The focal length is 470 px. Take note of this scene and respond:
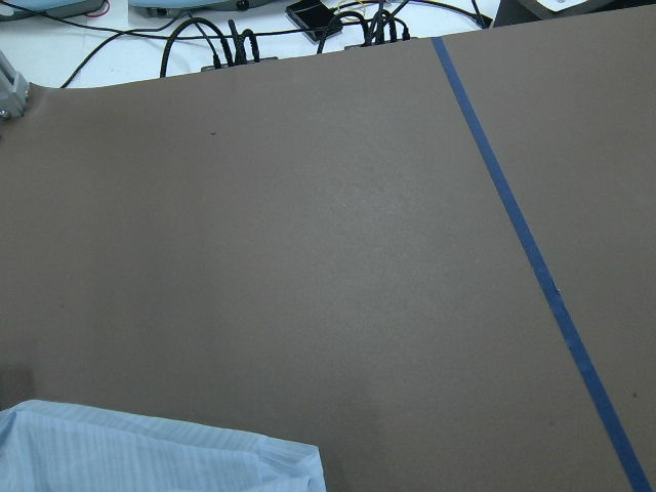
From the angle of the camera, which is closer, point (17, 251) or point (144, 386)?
point (144, 386)

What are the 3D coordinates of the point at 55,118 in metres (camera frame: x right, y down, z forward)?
(-0.237, -0.109, 0.410)

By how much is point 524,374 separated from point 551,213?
126 millimetres

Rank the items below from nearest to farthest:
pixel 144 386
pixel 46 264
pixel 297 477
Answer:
pixel 297 477
pixel 144 386
pixel 46 264

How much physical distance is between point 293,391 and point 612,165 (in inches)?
11.69

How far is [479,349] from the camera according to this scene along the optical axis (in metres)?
0.299

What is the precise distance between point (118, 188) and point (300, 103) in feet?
0.546

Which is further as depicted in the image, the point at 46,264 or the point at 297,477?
the point at 46,264

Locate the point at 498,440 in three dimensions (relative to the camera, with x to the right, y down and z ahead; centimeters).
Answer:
(9.7, 11.2, 27.1)

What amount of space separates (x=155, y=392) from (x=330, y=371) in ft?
0.355

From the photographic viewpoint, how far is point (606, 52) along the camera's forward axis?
435mm

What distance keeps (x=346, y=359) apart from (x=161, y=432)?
0.384 ft

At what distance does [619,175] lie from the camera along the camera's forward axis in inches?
14.32

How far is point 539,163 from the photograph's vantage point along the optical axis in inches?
14.64

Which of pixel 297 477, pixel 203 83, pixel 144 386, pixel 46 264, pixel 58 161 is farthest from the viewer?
pixel 203 83

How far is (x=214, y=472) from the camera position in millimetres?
263

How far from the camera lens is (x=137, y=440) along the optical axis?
27.5 centimetres

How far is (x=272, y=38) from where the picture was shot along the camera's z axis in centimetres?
61.7

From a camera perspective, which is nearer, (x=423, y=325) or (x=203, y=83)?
(x=423, y=325)

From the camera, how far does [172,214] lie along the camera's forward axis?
0.357m

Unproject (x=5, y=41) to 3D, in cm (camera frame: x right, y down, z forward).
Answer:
(-43.3, -27.2, 63.0)

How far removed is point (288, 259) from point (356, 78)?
19.2 cm

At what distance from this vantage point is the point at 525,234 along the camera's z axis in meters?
0.340
